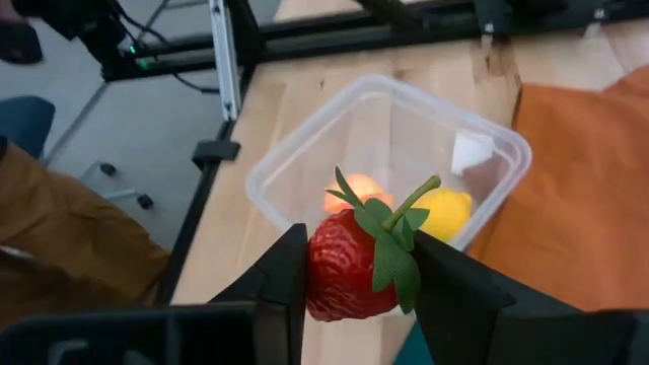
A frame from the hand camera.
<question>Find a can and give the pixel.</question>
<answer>can not found</answer>
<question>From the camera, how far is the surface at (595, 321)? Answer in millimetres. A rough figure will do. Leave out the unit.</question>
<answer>41</answer>
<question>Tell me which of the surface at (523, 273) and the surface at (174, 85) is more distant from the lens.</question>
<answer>surface at (174, 85)</answer>
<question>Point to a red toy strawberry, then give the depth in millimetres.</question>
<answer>(349, 269), 91 millimetres</answer>
